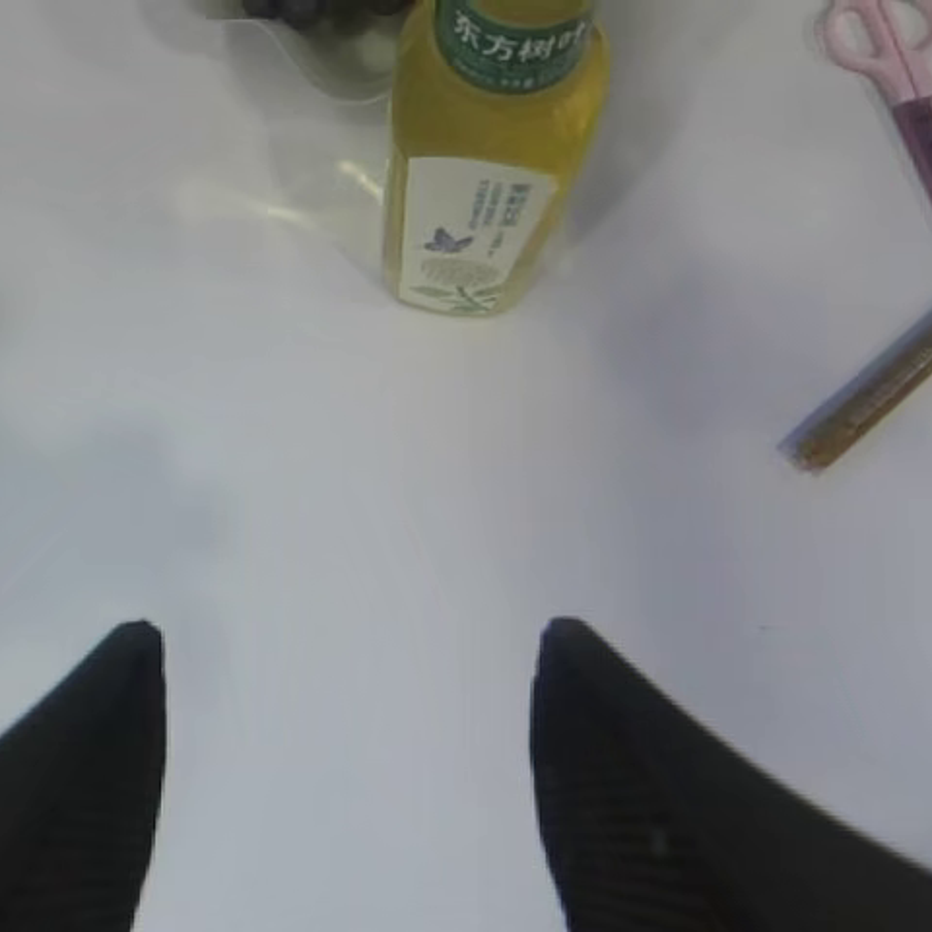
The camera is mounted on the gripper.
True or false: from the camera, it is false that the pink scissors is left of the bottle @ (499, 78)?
true

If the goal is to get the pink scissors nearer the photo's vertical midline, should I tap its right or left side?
right

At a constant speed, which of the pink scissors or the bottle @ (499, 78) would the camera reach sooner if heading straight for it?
the bottle

